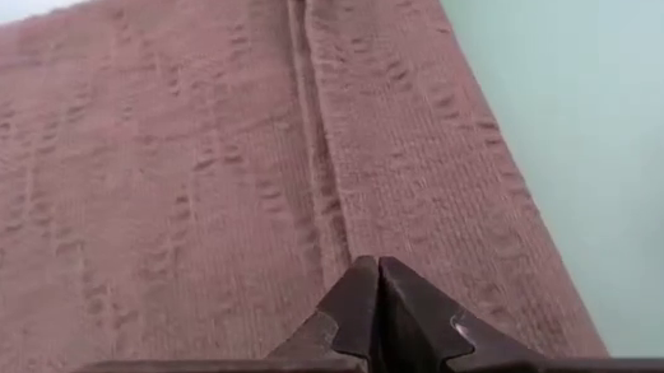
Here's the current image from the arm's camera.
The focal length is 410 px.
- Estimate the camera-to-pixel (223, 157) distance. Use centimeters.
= 15
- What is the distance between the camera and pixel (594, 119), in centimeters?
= 14
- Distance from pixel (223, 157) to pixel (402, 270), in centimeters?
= 8
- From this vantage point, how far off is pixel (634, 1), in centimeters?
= 17
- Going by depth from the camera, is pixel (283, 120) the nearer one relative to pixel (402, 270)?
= No.
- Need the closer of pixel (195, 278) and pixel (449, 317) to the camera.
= pixel (449, 317)
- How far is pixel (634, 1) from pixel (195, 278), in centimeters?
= 20
